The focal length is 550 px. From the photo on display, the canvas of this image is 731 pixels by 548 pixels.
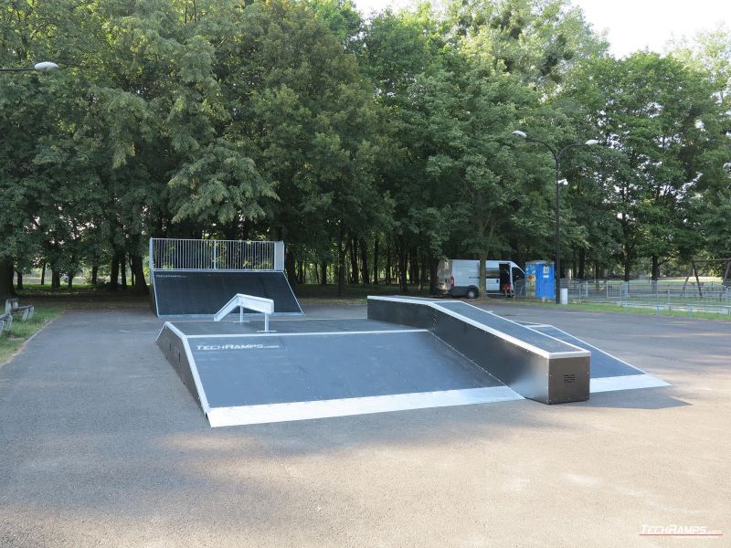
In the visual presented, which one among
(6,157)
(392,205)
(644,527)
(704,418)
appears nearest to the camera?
(644,527)

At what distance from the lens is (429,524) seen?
383cm

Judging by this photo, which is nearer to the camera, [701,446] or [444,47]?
[701,446]

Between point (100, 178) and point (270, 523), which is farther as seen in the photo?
point (100, 178)

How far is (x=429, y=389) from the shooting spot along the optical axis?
778 cm

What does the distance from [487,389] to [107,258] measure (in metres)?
26.5

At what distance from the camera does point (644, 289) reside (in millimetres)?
30219

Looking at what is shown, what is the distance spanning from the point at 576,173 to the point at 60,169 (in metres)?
33.1

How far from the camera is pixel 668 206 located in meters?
42.9

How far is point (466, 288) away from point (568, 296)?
6.17 metres

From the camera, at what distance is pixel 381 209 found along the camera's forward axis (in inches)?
1206

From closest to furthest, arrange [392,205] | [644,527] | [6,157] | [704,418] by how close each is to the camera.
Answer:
1. [644,527]
2. [704,418]
3. [6,157]
4. [392,205]

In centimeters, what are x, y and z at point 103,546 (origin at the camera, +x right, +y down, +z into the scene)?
(-166, 173, 350)

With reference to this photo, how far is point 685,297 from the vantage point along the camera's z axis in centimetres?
2727

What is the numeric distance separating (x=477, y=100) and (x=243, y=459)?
29963 mm

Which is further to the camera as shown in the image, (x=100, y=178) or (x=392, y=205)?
(x=392, y=205)

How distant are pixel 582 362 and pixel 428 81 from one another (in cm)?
2705

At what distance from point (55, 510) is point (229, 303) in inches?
335

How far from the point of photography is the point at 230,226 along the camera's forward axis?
30.9 m

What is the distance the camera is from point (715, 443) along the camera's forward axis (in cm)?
568

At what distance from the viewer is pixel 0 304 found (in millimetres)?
23188

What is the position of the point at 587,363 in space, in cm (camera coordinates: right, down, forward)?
(308, 124, 761)

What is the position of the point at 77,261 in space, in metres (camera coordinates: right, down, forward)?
(-12.75, -0.55, 24.36)
